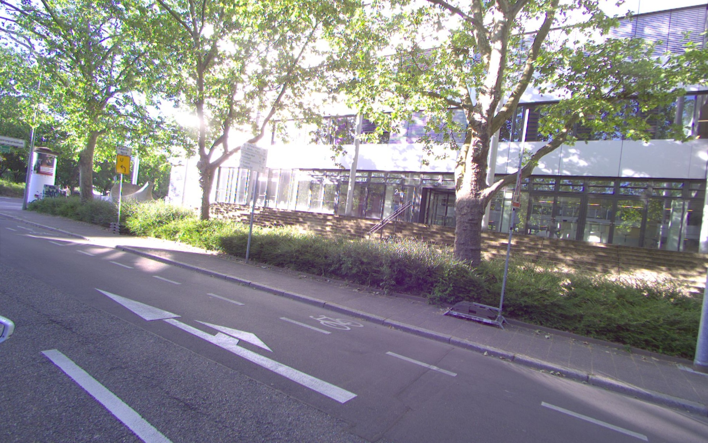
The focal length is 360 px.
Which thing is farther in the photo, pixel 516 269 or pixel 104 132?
pixel 104 132

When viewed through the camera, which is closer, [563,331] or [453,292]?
[563,331]

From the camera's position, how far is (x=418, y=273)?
8619 millimetres

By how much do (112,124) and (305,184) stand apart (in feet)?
42.3

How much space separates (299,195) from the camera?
2816 centimetres

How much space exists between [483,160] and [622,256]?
8385 millimetres

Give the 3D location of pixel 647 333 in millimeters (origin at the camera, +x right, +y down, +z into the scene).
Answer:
(5165, 1743, 6436)

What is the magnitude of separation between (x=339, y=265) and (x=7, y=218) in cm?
1822

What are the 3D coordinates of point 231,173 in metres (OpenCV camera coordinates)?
(-11.64, -5.24, 34.07)

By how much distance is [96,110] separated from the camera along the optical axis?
1745cm

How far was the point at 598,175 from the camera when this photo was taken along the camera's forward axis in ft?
57.8

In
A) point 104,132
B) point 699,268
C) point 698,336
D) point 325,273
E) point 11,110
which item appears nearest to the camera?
point 698,336

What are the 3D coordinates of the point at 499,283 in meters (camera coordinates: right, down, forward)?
(3.23, 1.13, 8.17)

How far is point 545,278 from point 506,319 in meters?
1.60

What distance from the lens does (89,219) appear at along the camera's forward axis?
1733 centimetres

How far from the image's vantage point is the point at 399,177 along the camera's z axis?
94.2 feet

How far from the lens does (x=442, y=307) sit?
8.12m

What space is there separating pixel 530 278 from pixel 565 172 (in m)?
12.9

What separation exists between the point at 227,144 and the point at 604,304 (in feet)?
46.5

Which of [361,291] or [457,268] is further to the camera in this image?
[361,291]

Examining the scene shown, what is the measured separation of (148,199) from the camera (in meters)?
18.3

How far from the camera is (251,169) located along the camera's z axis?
10999 mm

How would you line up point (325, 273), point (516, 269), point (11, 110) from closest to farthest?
1. point (516, 269)
2. point (325, 273)
3. point (11, 110)
